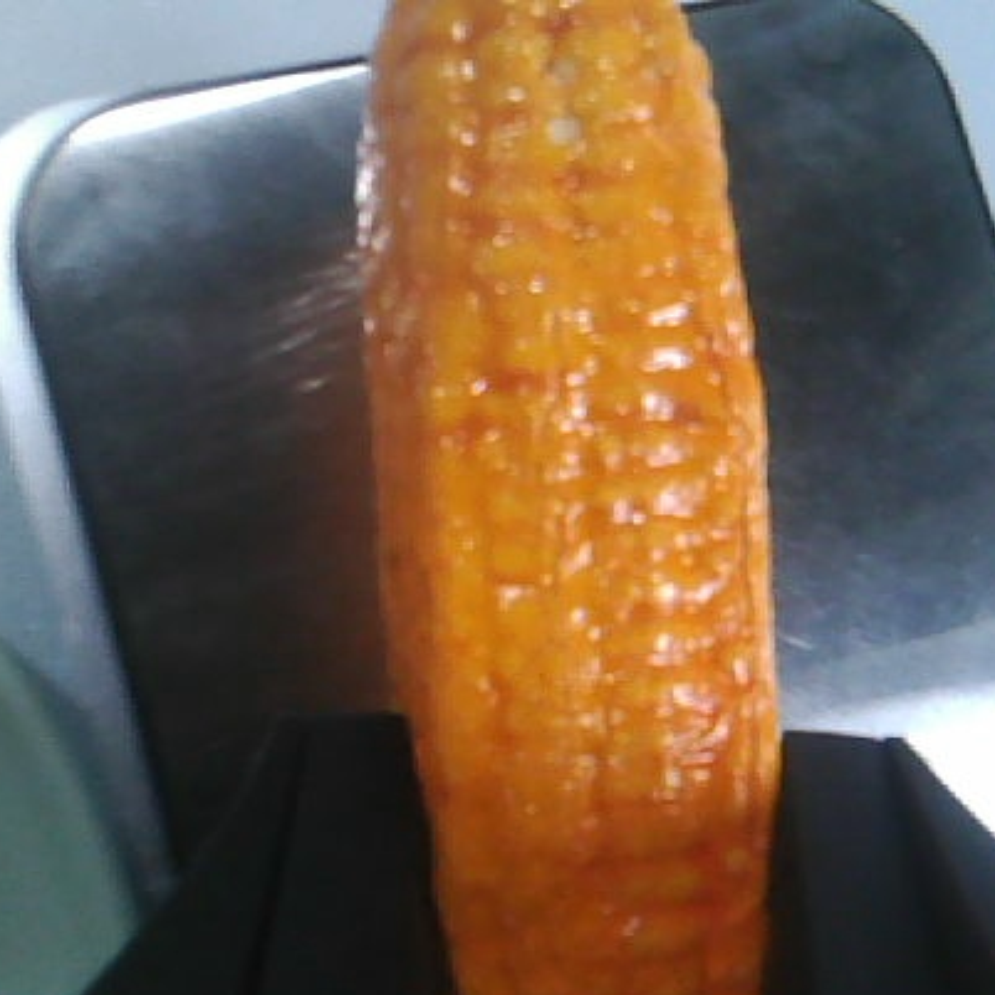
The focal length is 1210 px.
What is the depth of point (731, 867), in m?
0.098
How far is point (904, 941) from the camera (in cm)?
8.9
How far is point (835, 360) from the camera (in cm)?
17.6
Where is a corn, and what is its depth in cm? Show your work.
Pixel: (570, 397)
Edge pixels: (381, 577), (769, 549)
Apparent span = sqrt((769 - 381)^2 + (577 - 549)^2) = 389 px
Actual span: about 3.3 cm
Depth = focal length * actual span / apparent span = 1210 * 3.3 / 389 = 10.3 cm
